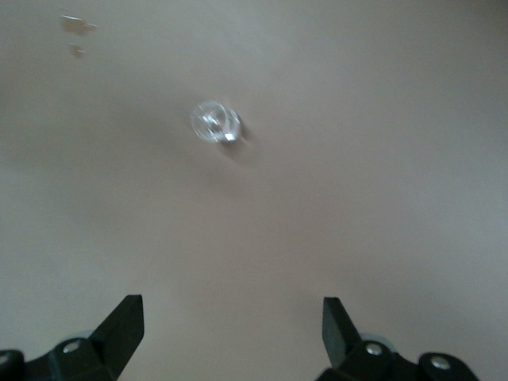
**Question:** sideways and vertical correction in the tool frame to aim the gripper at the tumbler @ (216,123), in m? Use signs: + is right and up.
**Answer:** (-0.043, 0.125)

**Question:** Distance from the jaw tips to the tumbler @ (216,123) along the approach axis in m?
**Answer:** 0.293

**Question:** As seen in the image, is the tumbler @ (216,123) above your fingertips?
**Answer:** yes

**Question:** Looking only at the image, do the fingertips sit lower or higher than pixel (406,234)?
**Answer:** lower

